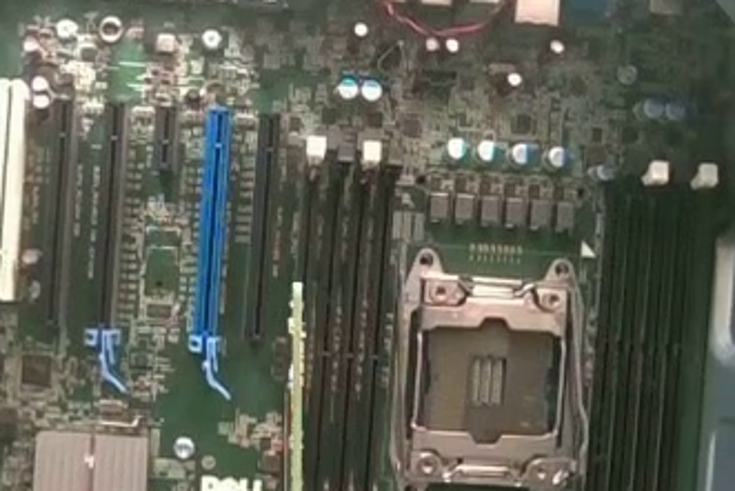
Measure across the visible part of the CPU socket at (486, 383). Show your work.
Real size ~ 8.4 cm
Endpoints: (482, 484), (492, 278)
Apparent size = sqrt((492 - 482)**2 + (484 - 278)**2) = 206 px
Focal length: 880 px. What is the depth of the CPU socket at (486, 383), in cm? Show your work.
Distance = focal length * real size / apparent size = 880 * 8.4 / 206 = 35.9 cm
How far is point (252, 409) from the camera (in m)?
0.357
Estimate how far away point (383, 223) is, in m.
0.355
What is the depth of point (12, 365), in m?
0.355
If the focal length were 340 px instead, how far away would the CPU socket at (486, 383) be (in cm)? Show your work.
Distance = focal length * real size / apparent size = 340 * 8.4 / 206 = 13.9 cm
